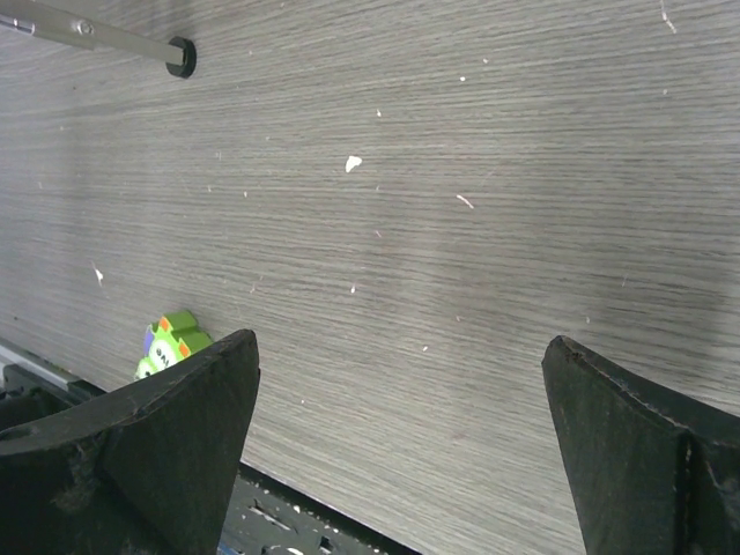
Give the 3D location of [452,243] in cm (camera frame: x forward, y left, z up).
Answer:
(21.8, -3.7, 1.5)

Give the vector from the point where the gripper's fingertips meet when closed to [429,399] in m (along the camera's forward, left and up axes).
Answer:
(0.085, -0.019, -0.038)

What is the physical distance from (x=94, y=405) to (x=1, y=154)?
54.8 centimetres

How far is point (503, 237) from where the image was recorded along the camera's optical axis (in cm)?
20.2

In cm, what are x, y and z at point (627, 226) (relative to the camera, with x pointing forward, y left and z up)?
(17.2, -9.3, 1.9)

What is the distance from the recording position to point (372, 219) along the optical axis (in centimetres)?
24.3

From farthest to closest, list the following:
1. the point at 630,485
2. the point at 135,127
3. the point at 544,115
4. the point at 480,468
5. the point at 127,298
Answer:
the point at 127,298 → the point at 135,127 → the point at 480,468 → the point at 544,115 → the point at 630,485

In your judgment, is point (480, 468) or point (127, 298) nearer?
point (480, 468)

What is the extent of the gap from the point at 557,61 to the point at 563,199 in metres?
0.051

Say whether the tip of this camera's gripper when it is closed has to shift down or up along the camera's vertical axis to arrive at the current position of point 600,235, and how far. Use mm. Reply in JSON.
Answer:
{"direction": "up", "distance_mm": 36}

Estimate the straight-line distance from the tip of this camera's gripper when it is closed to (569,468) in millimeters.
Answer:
57

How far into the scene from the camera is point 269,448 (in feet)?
1.021

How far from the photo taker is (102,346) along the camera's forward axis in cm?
43.4

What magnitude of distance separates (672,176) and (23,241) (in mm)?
559

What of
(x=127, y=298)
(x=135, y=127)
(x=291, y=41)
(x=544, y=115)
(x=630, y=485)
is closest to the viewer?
(x=630, y=485)

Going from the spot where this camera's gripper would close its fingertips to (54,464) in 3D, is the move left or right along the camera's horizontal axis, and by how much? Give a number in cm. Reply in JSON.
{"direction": "left", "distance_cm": 4.9}

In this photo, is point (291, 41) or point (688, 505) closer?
point (688, 505)

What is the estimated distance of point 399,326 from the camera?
0.241 metres

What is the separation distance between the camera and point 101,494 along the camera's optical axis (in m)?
0.076

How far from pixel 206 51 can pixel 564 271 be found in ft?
0.813

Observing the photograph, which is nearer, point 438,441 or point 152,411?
point 152,411

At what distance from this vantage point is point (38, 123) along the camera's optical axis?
460mm

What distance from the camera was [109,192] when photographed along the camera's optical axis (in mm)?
397

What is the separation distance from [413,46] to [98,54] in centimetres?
28.1

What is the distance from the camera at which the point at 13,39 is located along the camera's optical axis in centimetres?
47.1

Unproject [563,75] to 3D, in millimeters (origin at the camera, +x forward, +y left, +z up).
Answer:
(181, -72, 75)

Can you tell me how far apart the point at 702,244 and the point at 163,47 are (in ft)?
0.975
